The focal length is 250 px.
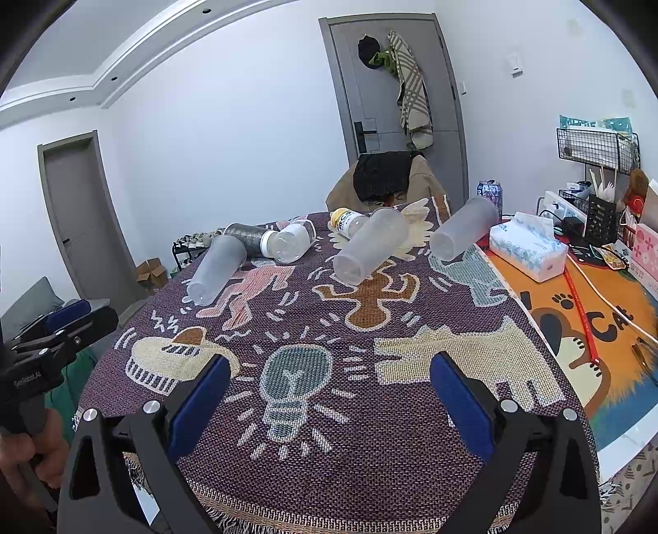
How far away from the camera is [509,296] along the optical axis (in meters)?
0.280

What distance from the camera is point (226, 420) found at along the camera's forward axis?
0.701 feet

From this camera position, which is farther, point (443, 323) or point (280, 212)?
point (280, 212)

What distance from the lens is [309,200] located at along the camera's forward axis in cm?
189.5

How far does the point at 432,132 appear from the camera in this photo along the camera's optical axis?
55.84 inches

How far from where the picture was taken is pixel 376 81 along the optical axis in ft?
4.463

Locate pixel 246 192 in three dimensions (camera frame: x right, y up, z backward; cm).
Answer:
(-67.8, 72.5, -190.4)

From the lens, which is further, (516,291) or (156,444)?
(516,291)

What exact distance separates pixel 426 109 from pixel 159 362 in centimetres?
185.8

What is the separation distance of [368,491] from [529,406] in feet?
0.519

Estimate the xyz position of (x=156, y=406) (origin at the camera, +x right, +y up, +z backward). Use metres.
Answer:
(-0.058, -0.042, -0.063)

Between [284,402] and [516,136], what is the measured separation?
1.409m

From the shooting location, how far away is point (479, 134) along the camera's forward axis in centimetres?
121.9

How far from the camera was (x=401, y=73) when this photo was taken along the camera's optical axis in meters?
1.216

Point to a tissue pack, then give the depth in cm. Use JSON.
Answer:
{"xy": [528, 253], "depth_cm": 31.1}

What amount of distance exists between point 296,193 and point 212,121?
970 millimetres

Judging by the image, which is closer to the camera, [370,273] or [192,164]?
[370,273]

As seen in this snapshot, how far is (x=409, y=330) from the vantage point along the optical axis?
28.4cm
